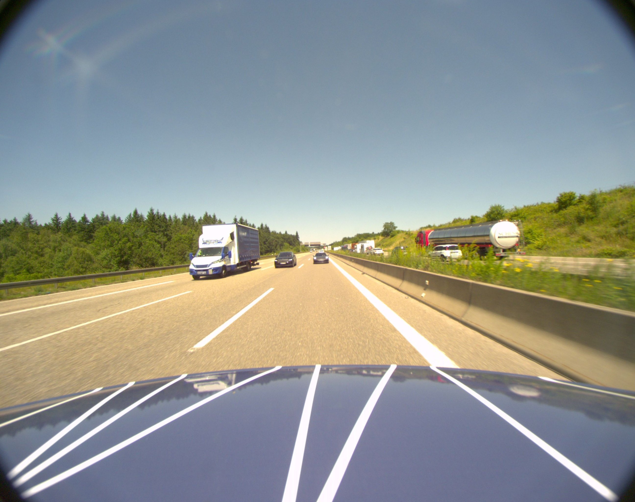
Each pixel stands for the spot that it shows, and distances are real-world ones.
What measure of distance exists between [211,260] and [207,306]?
7707 mm

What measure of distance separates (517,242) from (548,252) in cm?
1180

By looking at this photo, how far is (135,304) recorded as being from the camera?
811 cm

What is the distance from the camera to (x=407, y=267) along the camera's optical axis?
892 cm

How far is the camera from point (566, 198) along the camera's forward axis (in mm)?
29299

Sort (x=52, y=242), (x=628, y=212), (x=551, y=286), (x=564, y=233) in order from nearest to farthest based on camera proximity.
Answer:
(x=551, y=286)
(x=628, y=212)
(x=564, y=233)
(x=52, y=242)

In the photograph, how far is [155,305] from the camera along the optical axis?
770 cm

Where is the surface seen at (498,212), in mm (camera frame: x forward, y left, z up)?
(40743, -32902, 7456)

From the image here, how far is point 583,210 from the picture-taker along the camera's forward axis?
26684 mm

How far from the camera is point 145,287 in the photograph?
12571 millimetres

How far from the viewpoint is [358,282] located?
11.1 metres

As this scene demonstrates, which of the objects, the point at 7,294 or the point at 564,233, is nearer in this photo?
the point at 7,294

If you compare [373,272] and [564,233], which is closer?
[373,272]

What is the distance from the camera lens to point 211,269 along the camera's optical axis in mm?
13977

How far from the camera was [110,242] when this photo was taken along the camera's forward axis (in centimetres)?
6197

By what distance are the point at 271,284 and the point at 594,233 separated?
32598mm

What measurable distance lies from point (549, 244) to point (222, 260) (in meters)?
34.0

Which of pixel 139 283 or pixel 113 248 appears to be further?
pixel 113 248

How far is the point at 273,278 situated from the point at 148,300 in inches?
261

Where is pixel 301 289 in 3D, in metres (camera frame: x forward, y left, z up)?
(9.72, 0.74, -1.56)

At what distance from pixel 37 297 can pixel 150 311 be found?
419 inches

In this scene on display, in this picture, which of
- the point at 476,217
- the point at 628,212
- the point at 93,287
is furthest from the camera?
the point at 476,217

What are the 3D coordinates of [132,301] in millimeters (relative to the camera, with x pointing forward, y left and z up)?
(8534, 7125, -1843)
